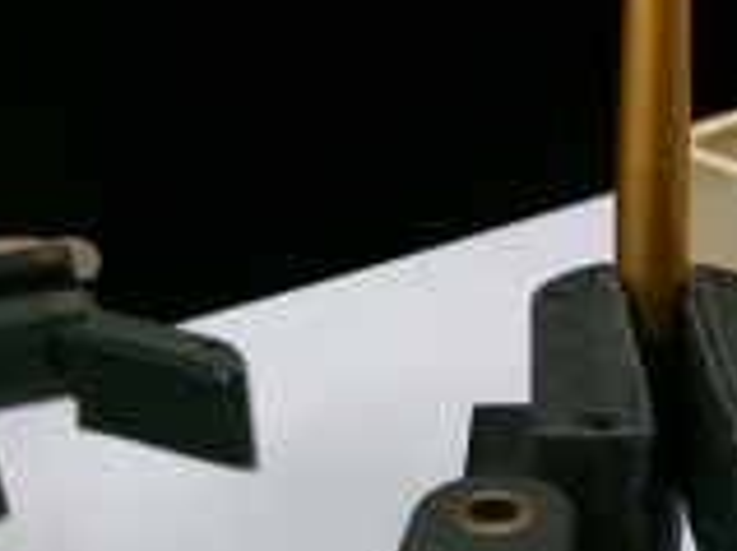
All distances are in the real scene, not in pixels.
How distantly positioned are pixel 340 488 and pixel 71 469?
109mm

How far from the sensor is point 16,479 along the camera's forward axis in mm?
400

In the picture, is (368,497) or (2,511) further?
(368,497)

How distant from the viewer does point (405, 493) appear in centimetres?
34.3

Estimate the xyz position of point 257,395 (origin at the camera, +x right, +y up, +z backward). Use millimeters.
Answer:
(-42, -49, -424)

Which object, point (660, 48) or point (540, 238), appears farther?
point (540, 238)

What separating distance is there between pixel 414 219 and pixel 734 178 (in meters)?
0.80

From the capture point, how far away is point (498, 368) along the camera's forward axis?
405 millimetres

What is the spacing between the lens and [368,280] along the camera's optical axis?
512 millimetres

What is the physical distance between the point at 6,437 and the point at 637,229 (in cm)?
38.8

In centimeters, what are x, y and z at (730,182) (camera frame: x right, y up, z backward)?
(10.0, 2.6, -26.6)

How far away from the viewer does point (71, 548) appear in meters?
0.35

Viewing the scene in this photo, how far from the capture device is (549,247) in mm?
509

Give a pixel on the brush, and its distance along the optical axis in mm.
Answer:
(651,127), 83 mm

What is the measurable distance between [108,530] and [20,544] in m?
0.03

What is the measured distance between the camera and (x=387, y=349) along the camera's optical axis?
0.44 metres

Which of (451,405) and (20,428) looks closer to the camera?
(451,405)

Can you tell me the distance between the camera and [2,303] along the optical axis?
0.698 ft
